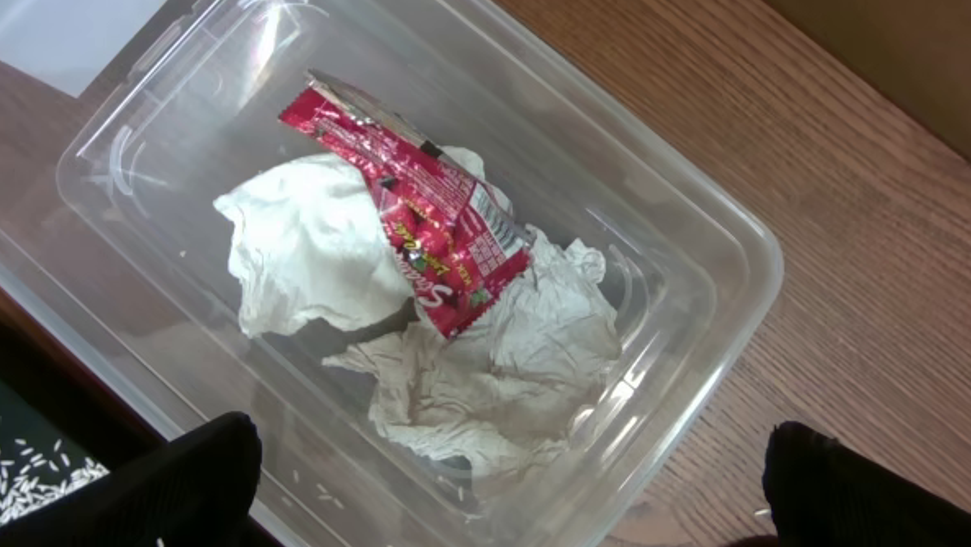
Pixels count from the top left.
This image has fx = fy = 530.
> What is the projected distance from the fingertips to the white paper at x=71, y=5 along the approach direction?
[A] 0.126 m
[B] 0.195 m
B
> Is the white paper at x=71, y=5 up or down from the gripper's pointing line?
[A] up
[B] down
A
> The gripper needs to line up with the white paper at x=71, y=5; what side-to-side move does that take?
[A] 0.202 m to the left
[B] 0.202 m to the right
A
